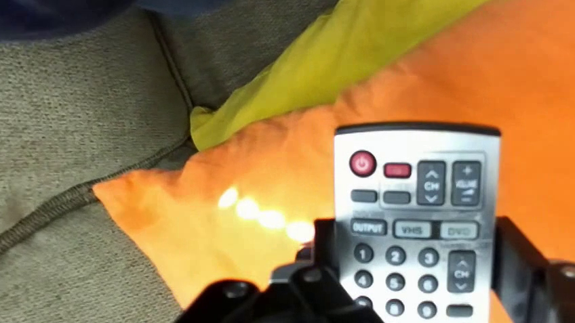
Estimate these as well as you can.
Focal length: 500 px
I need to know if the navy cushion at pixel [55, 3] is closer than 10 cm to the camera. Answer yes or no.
no

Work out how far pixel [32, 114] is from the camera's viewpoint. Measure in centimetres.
about 35.1 cm

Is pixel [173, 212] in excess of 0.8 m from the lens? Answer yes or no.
no

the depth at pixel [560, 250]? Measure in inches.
about 8.8 in

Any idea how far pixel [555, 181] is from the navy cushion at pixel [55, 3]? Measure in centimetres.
about 24.9 cm

